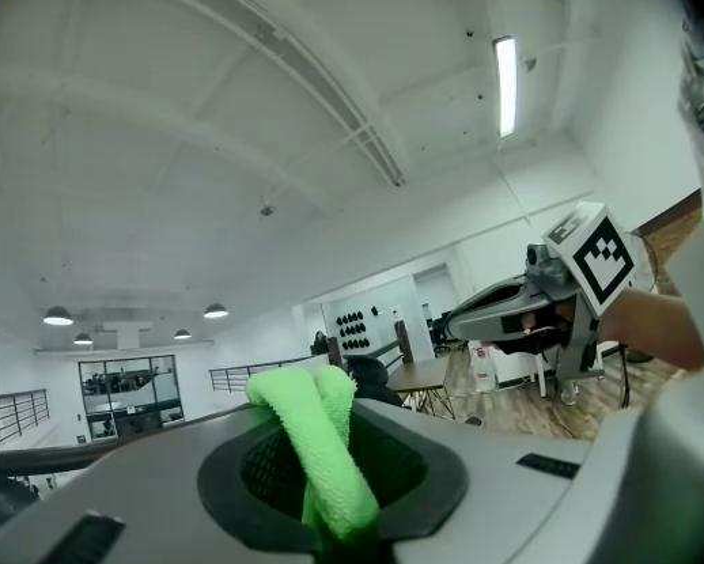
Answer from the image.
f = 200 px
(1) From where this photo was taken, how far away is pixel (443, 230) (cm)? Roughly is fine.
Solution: 311 cm.
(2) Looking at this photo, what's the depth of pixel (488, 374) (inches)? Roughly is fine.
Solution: 105 in.
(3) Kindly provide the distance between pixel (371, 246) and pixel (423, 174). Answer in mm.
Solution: 1531 mm.
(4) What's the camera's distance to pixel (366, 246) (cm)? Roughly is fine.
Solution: 366 cm.
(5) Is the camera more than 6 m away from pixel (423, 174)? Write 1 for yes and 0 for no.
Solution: 0
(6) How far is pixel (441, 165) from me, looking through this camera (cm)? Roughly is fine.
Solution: 313 cm.
